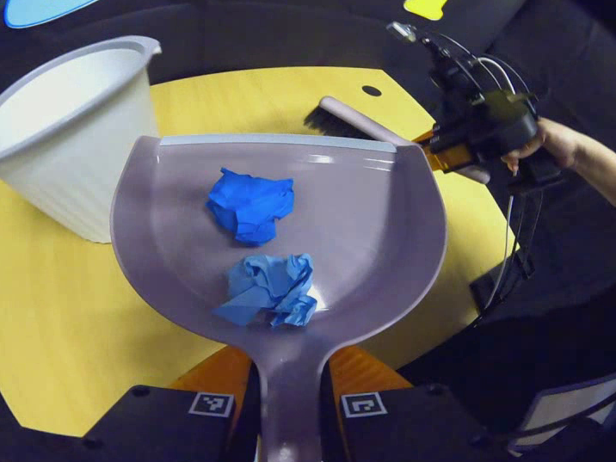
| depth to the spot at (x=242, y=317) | 12.9 cm |
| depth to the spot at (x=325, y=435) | 6.3 cm |
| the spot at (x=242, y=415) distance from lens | 6.8 cm |
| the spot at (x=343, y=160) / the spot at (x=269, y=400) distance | 16.0 cm |
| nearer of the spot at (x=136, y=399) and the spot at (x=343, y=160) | the spot at (x=136, y=399) |
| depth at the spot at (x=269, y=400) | 9.2 cm |
